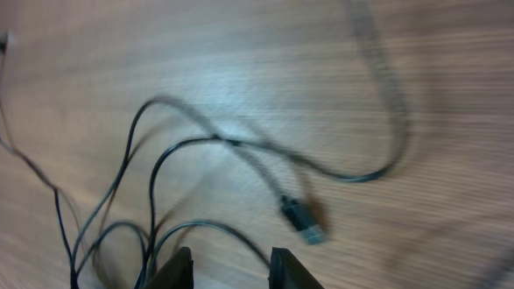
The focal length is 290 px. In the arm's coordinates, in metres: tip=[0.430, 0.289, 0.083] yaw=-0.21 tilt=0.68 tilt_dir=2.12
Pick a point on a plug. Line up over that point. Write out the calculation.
Plug: at (295, 211)
Going straight down, the gripper lands at: (306, 221)
Offset right in the picture ≈ -0.007 m
Offset up in the picture ≈ 0.006 m
Picture right, in the arm's axes = (cos(yaw), sin(yaw)) = (cos(-0.21), sin(-0.21)) = (0.978, -0.208)
Picture up, in the arm's axes = (-sin(yaw), cos(yaw)) = (0.208, 0.978)
Move = offset right × picture right + offset up × picture up = -0.007 × (0.978, -0.208) + 0.006 × (0.208, 0.978) = (-0.006, 0.007) m
Goal = tip + move = (0.430, 0.289) + (-0.006, 0.007) = (0.424, 0.296) m
Length of the move = √((-0.006)² + 0.007²) = 0.009 m
Lined up already (within 0.02 m)? 0.009 < 0.02, so yes
